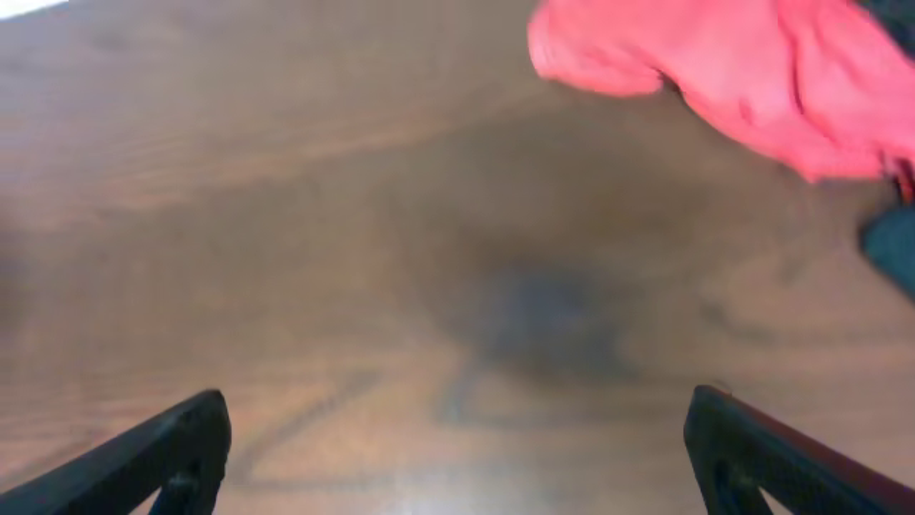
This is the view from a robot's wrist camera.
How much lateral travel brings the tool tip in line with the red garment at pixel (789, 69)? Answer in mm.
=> right 222mm
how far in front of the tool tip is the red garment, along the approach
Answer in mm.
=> 259mm
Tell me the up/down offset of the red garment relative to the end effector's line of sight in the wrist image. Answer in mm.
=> up 57mm
